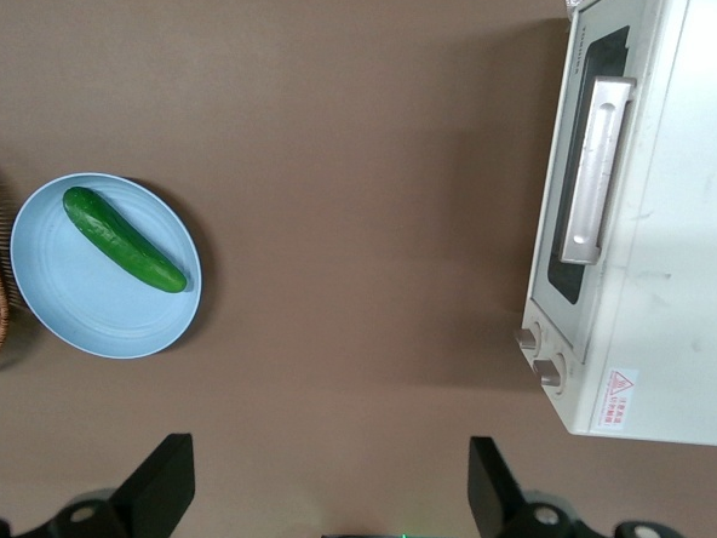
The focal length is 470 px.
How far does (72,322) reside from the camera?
22.83 inches

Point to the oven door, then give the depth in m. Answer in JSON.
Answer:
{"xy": [589, 166], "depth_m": 0.330}

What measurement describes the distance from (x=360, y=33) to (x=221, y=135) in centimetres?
18.7

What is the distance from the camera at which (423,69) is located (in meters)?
0.49

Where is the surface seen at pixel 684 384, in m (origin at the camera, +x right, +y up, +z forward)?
(0.254, -0.090, 0.353)

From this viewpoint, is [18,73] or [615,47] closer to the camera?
[615,47]

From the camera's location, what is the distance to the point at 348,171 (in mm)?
528

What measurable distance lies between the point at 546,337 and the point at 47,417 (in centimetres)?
65.1

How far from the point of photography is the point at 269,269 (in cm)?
56.4

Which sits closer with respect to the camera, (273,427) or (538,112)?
(538,112)

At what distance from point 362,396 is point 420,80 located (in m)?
0.39

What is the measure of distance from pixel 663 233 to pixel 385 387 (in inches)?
14.76

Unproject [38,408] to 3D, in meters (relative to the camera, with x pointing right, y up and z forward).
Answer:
(-0.435, -0.190, 0.636)

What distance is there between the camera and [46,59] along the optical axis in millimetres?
514

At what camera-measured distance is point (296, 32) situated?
0.49 meters

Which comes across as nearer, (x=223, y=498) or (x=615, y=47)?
(x=615, y=47)

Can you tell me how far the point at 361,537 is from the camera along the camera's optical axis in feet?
2.18

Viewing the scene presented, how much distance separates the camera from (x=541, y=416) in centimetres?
59.8
